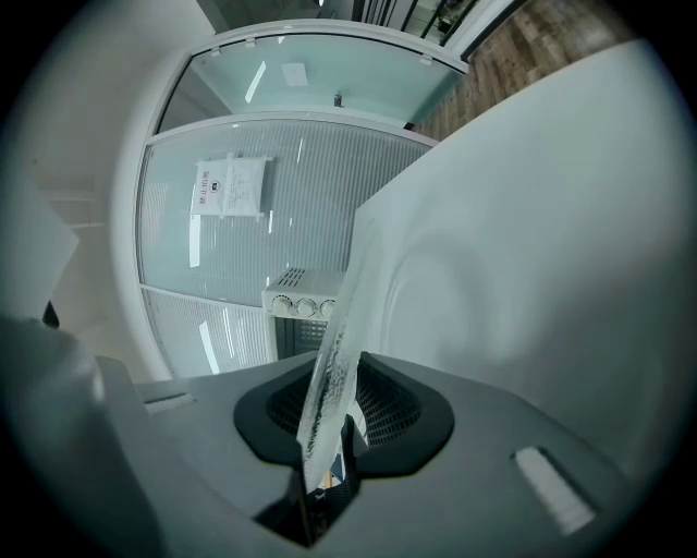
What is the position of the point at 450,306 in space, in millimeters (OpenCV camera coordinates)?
(90, 30, 134)

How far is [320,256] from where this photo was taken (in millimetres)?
849

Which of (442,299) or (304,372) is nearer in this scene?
(304,372)

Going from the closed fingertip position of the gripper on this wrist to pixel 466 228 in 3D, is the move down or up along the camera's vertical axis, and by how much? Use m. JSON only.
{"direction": "up", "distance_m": 0.091}

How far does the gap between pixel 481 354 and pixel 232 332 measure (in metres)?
1.233

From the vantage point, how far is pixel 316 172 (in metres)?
0.744

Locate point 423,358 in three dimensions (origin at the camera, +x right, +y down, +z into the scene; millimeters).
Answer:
(79, 92, 160)

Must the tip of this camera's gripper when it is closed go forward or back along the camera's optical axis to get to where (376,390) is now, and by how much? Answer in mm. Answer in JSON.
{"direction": "back", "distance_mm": 24}

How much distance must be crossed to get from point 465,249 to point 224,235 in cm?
103.1

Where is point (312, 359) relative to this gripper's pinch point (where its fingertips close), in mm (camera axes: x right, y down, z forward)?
(-16, -3, -18)

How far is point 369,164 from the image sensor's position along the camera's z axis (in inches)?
29.85

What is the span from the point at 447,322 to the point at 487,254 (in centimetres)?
7.0

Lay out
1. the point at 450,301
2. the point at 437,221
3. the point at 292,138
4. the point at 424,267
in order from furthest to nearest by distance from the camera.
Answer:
the point at 292,138 → the point at 424,267 → the point at 437,221 → the point at 450,301

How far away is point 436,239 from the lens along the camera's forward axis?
16.2cm

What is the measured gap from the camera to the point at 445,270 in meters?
0.145

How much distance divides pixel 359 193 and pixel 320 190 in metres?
0.199

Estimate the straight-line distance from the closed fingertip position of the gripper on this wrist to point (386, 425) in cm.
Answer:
5.5

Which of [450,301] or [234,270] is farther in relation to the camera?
[234,270]

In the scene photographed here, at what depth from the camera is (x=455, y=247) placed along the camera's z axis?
133mm

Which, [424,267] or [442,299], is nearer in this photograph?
[442,299]

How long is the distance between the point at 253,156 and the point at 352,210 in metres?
0.611

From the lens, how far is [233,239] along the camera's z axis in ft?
2.538

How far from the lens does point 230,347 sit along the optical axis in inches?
36.67

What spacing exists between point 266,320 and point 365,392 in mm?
396

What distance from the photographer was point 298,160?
71.9 centimetres

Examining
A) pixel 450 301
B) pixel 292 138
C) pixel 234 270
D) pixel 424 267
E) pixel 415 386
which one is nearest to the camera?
pixel 415 386

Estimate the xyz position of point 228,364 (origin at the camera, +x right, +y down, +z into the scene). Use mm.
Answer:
(-913, 679, 967)
